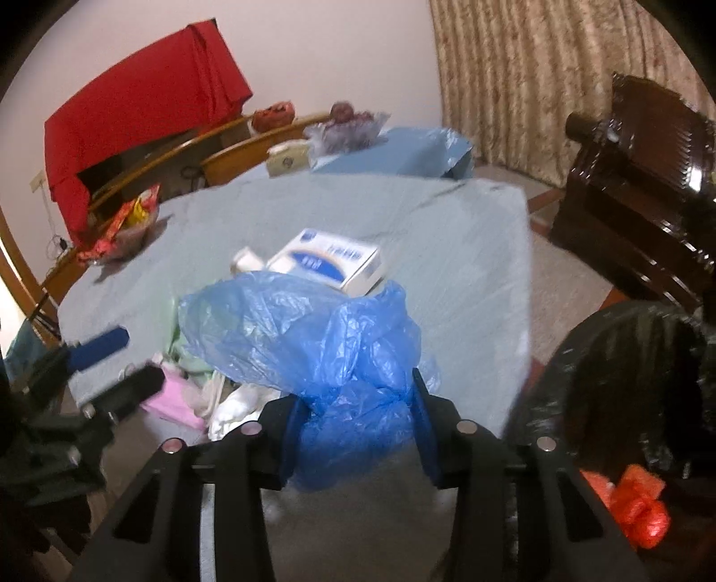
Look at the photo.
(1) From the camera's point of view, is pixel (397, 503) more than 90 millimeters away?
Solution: yes
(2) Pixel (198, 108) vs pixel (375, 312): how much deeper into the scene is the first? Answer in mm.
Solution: 820
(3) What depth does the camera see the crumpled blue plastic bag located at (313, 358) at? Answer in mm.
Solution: 96
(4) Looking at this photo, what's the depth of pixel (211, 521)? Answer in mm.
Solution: 124
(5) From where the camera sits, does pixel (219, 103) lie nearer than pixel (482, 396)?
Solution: no
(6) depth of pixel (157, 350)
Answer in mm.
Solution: 258
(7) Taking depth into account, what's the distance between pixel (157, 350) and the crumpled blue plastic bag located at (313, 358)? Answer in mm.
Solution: 275
